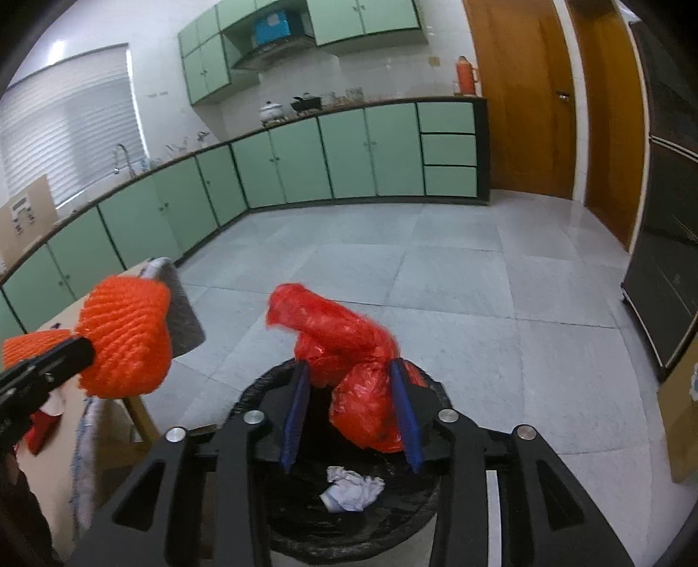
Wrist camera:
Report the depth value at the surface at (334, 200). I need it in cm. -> 204.1 cm
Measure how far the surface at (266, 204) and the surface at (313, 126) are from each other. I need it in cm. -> 89.2 cm
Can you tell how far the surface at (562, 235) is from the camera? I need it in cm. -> 119.3 cm
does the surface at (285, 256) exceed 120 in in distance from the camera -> no
